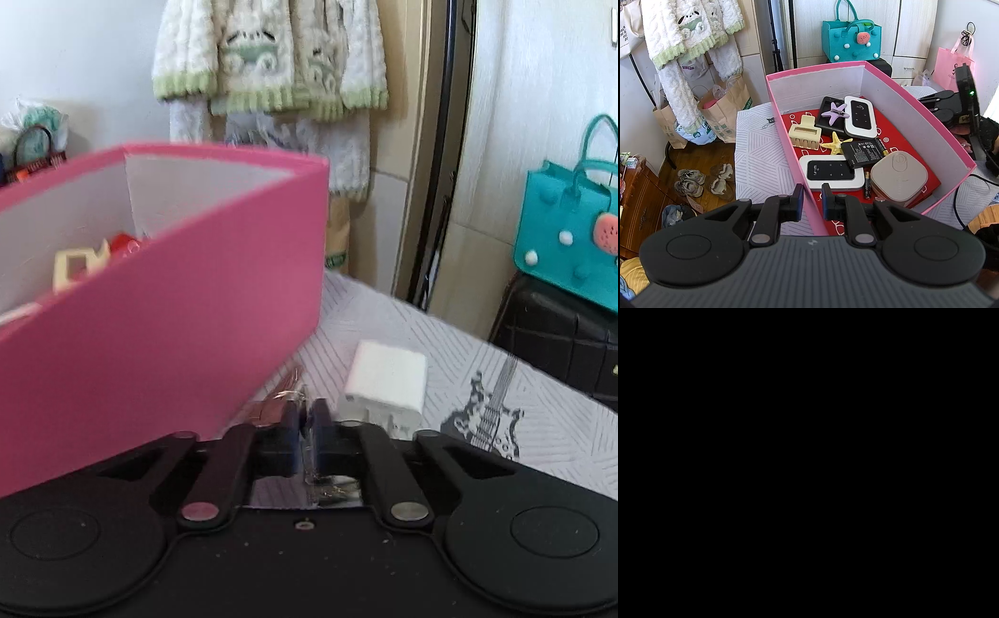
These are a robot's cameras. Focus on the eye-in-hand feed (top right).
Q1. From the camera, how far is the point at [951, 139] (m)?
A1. Close to 0.183 meters.

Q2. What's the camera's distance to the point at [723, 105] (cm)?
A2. Estimated at 81.7 centimeters.

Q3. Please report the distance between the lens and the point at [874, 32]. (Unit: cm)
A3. It's 72.1 centimeters away.

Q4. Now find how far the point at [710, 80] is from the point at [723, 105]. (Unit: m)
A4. Just about 0.433 meters.

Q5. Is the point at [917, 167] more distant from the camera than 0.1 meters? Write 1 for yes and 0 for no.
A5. 1

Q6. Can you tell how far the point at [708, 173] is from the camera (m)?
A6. It's about 1.020 meters away.

